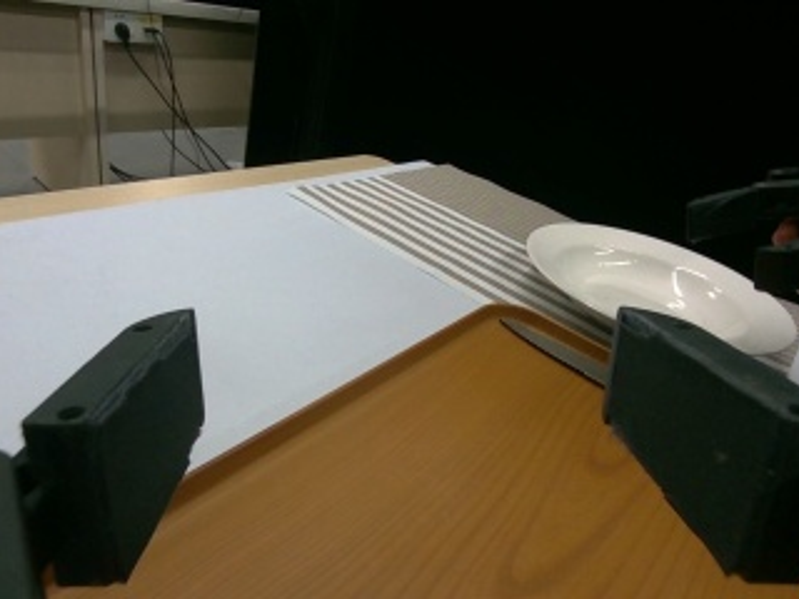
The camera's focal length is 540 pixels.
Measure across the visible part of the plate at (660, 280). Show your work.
True size ≈ 21.5 cm
Opposite edges: (526, 250), (792, 319)
Size in the image = √((792 − 526)² + (319 − 250)²) = 275 px
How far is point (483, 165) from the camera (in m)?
1.016
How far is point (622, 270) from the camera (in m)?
0.499
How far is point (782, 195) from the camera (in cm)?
28.3
